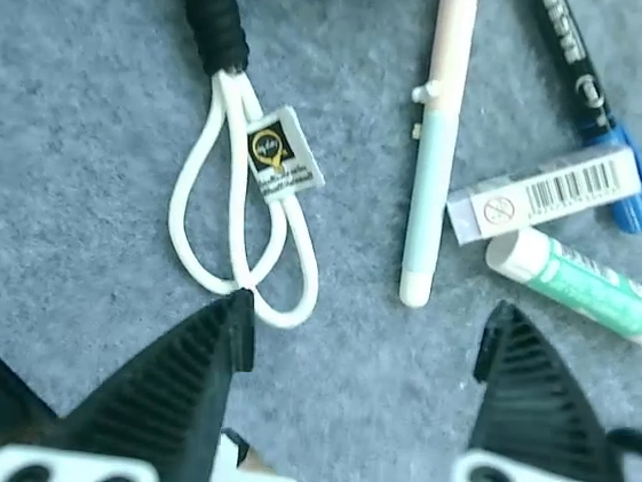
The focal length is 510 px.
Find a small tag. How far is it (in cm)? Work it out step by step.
Location: (284, 167)
Endpoints: (263, 118), (296, 193)
Size in pixels = √((296 - 263)² + (193 - 118)²) = 82 px
True size ≈ 2.8 cm
Depth = focal length · true size / size in pixels = 510 · 2.8 / 82 = 17.4 cm
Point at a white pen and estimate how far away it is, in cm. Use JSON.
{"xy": [442, 95], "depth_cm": 17.4}
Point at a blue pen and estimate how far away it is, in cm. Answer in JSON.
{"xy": [594, 120], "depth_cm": 17.6}
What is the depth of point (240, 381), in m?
0.206
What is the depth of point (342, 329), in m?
0.202
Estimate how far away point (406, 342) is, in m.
0.203
